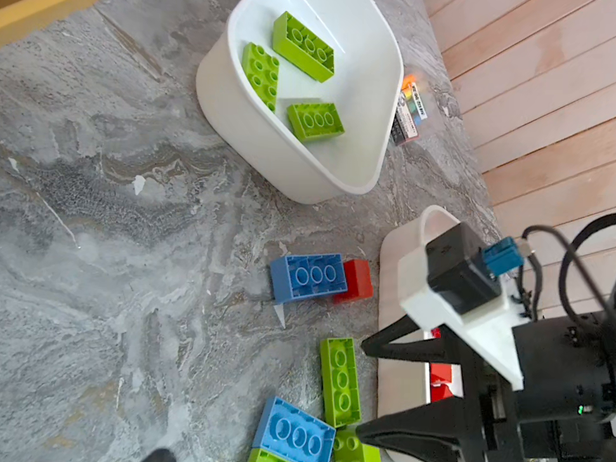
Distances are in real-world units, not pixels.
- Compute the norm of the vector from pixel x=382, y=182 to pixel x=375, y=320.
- My estimate is 15.9 centimeters.
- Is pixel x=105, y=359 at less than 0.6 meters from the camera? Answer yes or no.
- Yes
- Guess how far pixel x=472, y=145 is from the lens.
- Roughly 80.7 centimeters.
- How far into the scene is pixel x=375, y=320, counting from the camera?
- 42.2 centimeters from the camera.
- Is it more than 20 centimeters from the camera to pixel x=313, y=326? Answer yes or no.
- Yes
